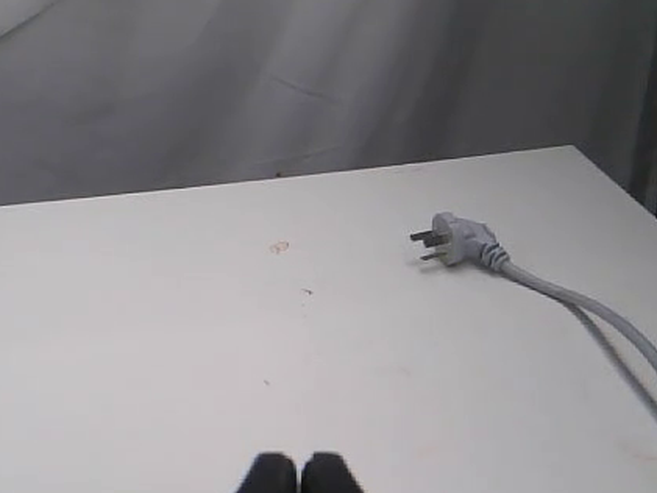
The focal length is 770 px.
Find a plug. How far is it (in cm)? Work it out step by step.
Pixel: (456, 239)
Edge pixels: (420, 232), (506, 252)
Span in the image = √((506 − 420)² + (252 − 232)²) = 88 px
True span ≈ 5.8 cm
Distance = focal length × true span ÷ span in the image = 770 × 5.8 ÷ 88 = 50.8 cm
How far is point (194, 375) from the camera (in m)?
0.443
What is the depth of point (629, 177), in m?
1.015
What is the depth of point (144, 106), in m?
0.907
